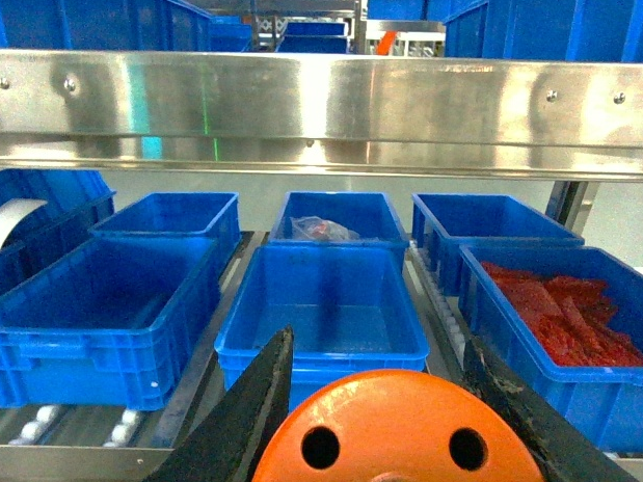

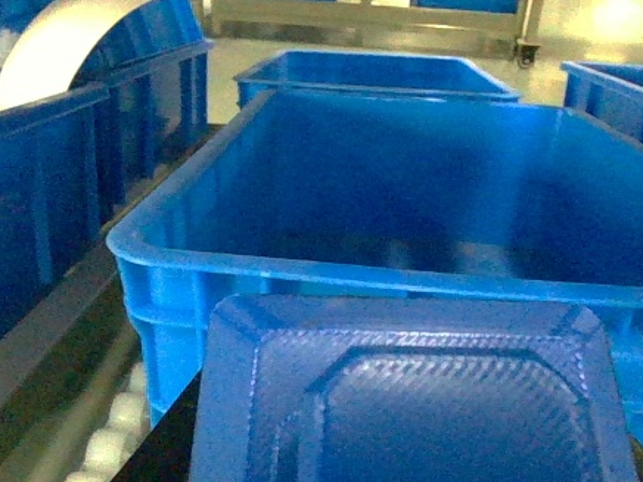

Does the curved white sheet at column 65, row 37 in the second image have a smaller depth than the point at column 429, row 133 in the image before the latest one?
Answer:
No
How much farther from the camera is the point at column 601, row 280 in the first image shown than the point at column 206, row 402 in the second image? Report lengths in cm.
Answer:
92.1 cm
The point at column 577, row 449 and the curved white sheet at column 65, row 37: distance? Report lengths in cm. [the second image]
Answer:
60.3 cm
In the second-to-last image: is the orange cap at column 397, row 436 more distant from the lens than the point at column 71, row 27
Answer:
No
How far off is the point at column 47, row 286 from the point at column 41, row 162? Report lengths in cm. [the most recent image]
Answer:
11.0 cm
